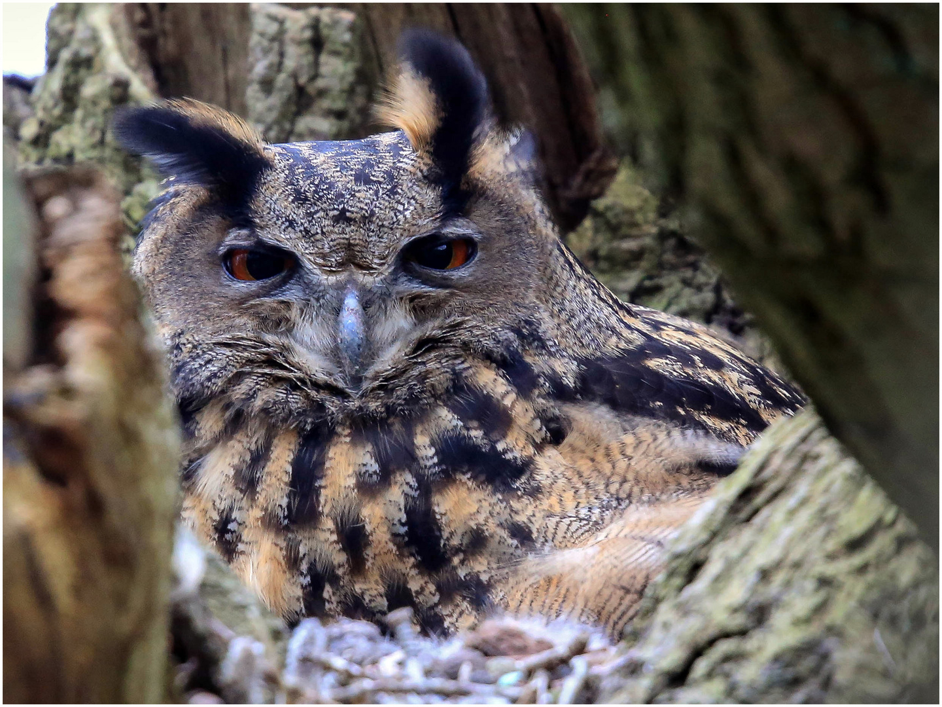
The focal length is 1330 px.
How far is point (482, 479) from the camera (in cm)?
52.2
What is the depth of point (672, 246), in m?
0.79
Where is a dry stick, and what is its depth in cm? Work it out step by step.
Location: (553, 655)
Edges: (516, 670), (588, 641)
Span in the image = sqrt((588 - 516)^2 + (670 - 641)^2) = 78 px
True span ≈ 2.6 cm
Distance from the camera = focal length * true span / span in the image = 1330 * 2.6 / 78 = 44.3 cm
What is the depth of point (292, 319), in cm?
54.3
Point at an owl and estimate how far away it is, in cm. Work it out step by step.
Location: (422, 366)
Edges: (116, 130), (662, 545)
Span in the image = sqrt((662 - 116)^2 + (545 - 130)^2) = 686 px
True span ≈ 27.9 cm
Distance from the camera = focal length * true span / span in the image = 1330 * 27.9 / 686 = 54.1 cm
